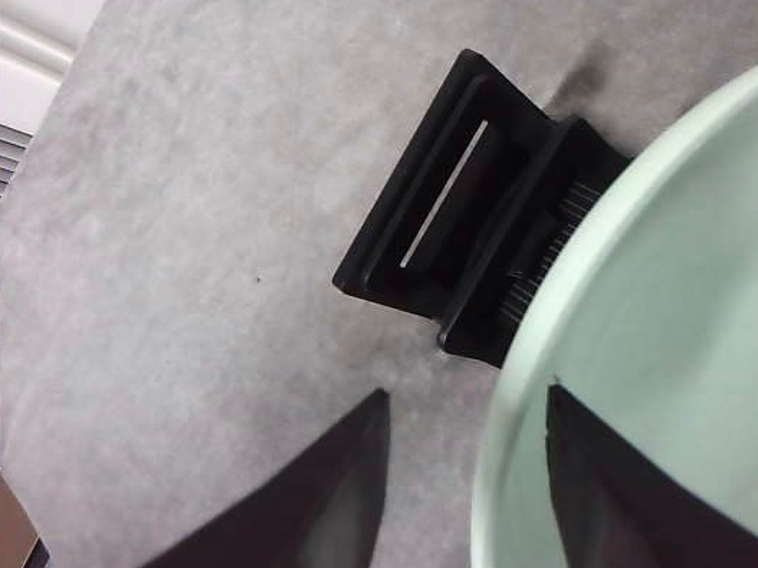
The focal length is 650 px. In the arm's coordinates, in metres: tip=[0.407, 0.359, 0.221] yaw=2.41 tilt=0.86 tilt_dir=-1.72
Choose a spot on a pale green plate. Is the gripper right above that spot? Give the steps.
Pale green plate: pixel (722, 309)
Where the gripper would land: (695, 444)
Offset right in the picture ~ 0.038 m
Offset up in the picture ~ 0.027 m
Picture right, in the arm's axes = (cos(yaw), sin(yaw)) = (cos(2.41), sin(2.41)) = (-0.744, 0.668)
Picture up, in the arm's axes = (-sin(yaw), cos(yaw)) = (-0.668, -0.744)
Move = offset right * picture right + offset up * picture up = 0.038 * (-0.744, 0.668) + 0.027 * (-0.668, -0.744) = (-0.046, 0.005) m
New position = tip + move = (0.407, 0.359) + (-0.046, 0.005) = (0.361, 0.364) m
Distance to move = sqrt((-0.046)**2 + 0.005**2) = 0.046 m
Lined up (within 0.02 m)? 0.046 >= 0.02, so no
